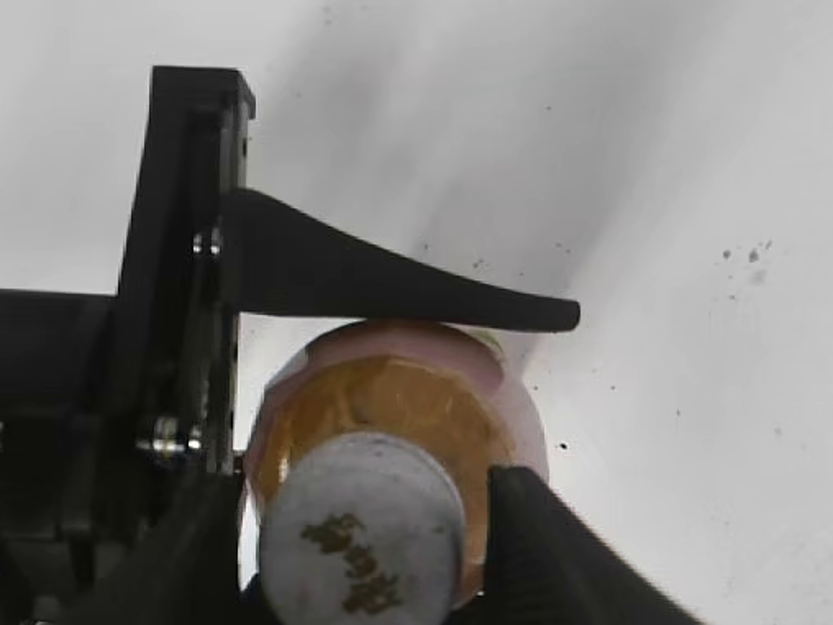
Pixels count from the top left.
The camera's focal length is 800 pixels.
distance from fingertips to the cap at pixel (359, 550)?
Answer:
15 mm.
